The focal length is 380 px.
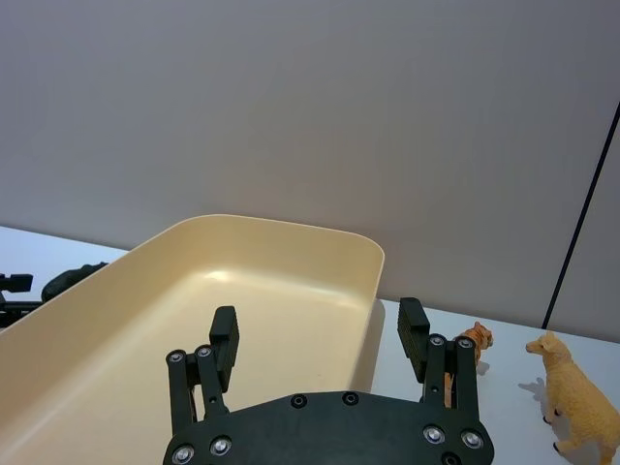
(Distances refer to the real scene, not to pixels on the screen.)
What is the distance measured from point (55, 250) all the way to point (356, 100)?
1.529ft

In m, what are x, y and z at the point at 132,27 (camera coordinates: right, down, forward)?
(-0.196, -0.223, 0.411)

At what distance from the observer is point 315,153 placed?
1.389 ft

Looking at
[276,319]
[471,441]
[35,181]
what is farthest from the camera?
[35,181]

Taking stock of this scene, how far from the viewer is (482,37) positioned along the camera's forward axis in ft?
1.092

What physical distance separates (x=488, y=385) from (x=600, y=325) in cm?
17.0

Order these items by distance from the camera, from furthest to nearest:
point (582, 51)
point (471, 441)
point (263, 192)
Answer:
point (263, 192) → point (582, 51) → point (471, 441)

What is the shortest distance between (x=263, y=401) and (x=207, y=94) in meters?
0.324

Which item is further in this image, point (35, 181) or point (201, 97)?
point (35, 181)

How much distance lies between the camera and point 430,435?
105 millimetres

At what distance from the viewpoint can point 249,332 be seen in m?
0.401

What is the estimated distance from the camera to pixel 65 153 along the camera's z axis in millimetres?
508

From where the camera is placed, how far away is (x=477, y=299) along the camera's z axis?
44.4cm

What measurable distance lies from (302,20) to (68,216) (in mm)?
439

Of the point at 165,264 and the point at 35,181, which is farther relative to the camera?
the point at 35,181

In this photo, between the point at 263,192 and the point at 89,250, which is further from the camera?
the point at 89,250

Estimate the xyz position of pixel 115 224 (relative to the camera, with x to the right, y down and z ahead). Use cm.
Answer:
(-28.0, -1.1, 54.0)

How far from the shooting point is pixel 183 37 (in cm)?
40.2

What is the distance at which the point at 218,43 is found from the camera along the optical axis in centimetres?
39.6

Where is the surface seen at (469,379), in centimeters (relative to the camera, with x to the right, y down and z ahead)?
(5.6, 5.3, 13.6)

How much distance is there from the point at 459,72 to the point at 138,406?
41.4cm

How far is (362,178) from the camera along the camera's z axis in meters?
0.422

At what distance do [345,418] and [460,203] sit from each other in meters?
0.342
